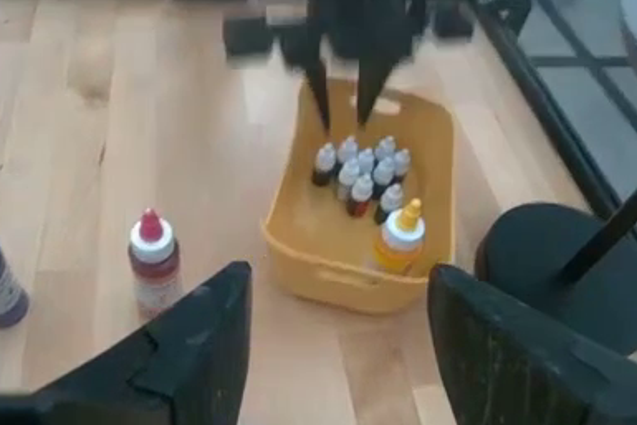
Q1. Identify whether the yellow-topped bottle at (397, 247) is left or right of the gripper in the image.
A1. Relative to the gripper, the yellow-topped bottle at (397, 247) is on the right.

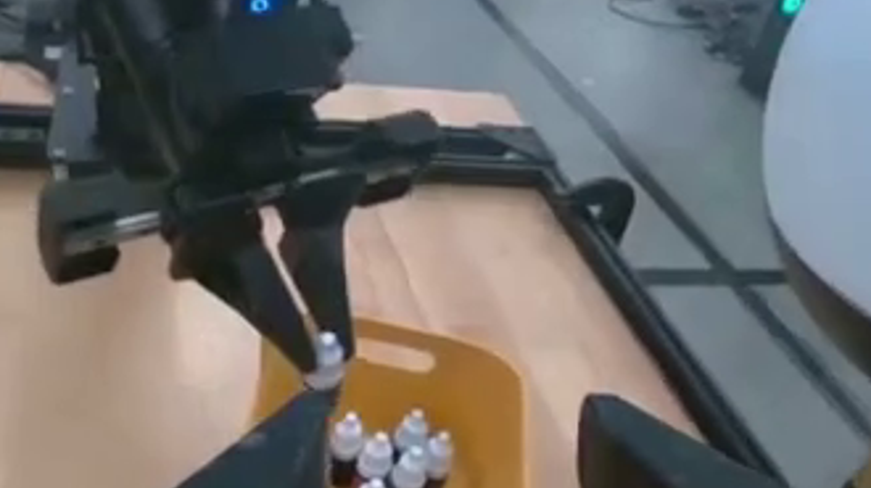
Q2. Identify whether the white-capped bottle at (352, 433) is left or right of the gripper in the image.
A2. Relative to the gripper, the white-capped bottle at (352, 433) is on the left.

